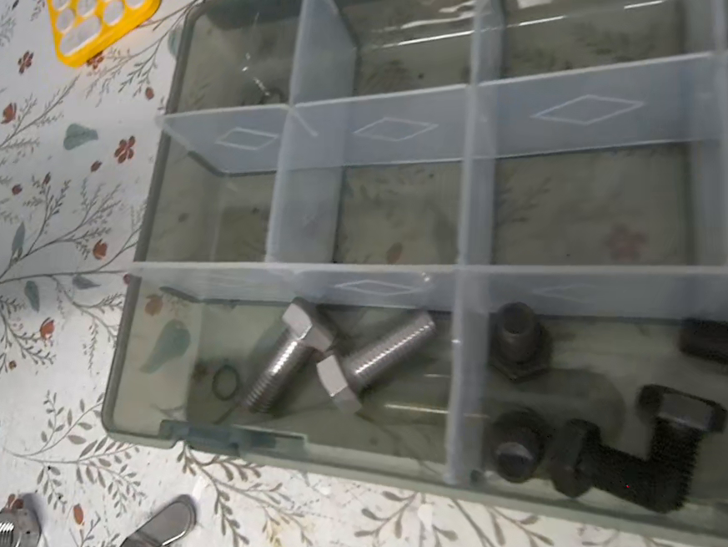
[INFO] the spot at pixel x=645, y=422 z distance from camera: 205 millimeters
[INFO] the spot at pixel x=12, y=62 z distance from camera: 403 millimeters
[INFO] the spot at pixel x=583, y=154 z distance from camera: 237 millimeters
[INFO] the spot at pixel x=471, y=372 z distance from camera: 193 millimeters
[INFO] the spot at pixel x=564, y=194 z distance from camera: 236 millimeters
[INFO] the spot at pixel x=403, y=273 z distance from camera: 192 millimeters
